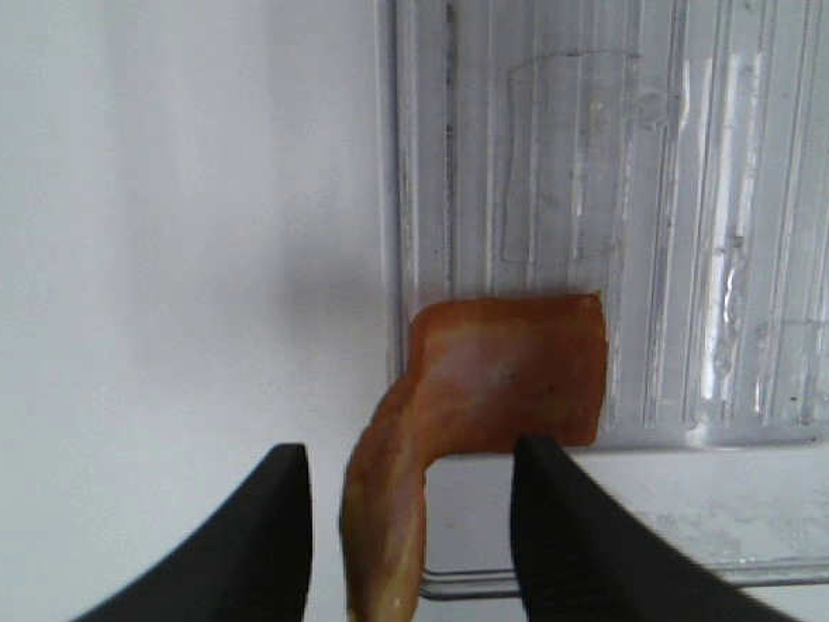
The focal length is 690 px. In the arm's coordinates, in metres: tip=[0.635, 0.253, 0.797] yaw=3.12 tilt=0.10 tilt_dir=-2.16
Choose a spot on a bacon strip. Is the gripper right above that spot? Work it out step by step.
Bacon strip: at (479, 394)
Spot straight below the gripper: (405, 489)
Offset right in the picture ≈ 0.025 m
Offset up in the picture ≈ -0.009 m (measured parallel to the ground, though from here the point appears above the landing spot)
Picture right, in the arm's axes = (cos(yaw), sin(yaw)) = (cos(3.12), sin(3.12)) = (-1.000, 0.022)
Picture up, in the arm's axes = (-sin(yaw), cos(yaw)) = (-0.022, -1.000)
Move = offset right × picture right + offset up × picture up = 0.025 × (-1.000, 0.022) + (-0.009) × (-0.022, -1.000) = (-0.025, 0.010) m
New position = tip + move = (0.635, 0.253) + (-0.025, 0.010) = (0.610, 0.263) m
Distance to move = √((-0.025)² + 0.010²) = 0.027 m
Lined up (within 0.02 m)? 0.027 ≥ 0.02, so no
